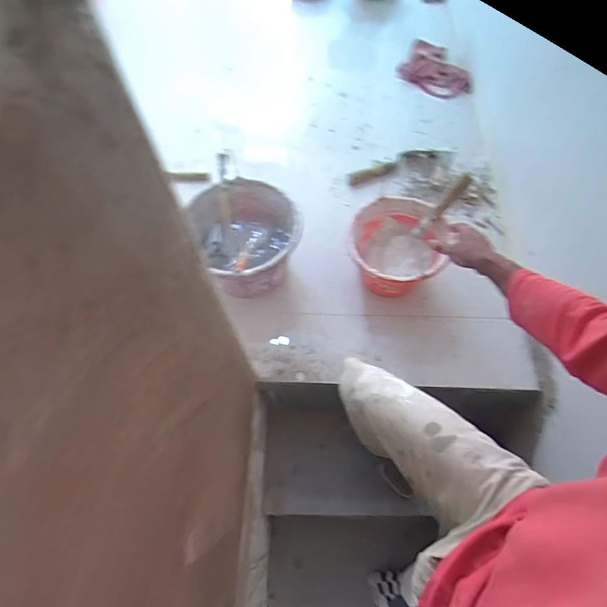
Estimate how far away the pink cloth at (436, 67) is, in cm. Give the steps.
Endpoints: (408, 55), (472, 90)
True span ≈ 28.6 cm
Apparent span = √((472 - 408)² + (90 - 55)²) = 73 px
Focal length ≈ 390 px
Depth = focal length · true span / apparent span = 390 · 28.6 / 73 = 152.8 cm
